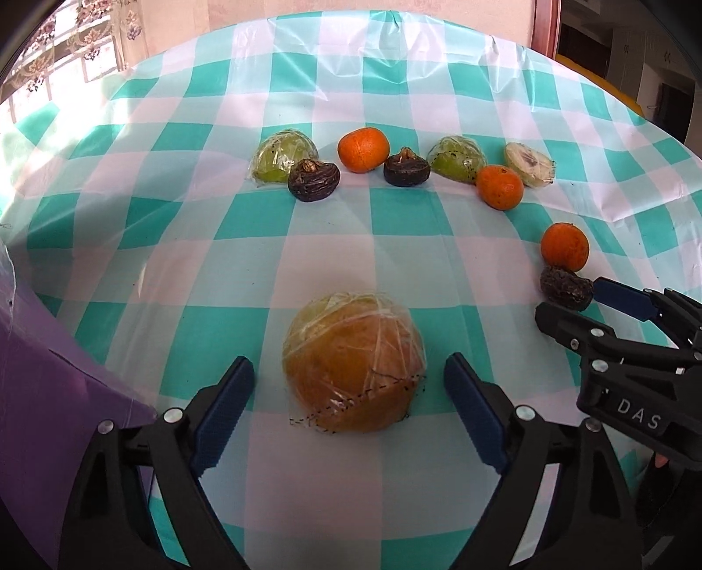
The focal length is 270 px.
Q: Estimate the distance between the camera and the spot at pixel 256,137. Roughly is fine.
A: 10 inches
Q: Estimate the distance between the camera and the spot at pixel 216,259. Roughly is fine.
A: 6 inches
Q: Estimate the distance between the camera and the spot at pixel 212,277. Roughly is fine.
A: 6 inches
